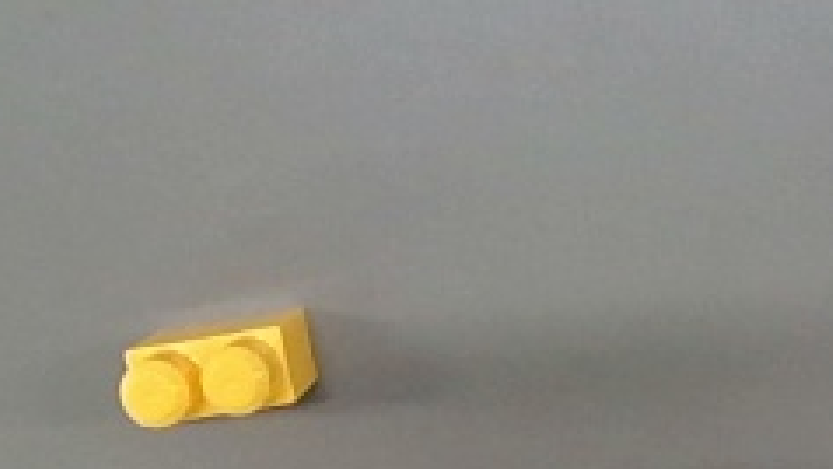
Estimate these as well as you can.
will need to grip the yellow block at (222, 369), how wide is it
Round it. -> About 3 cm.
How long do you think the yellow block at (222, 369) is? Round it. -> I make the yellow block at (222, 369) about 7 cm.
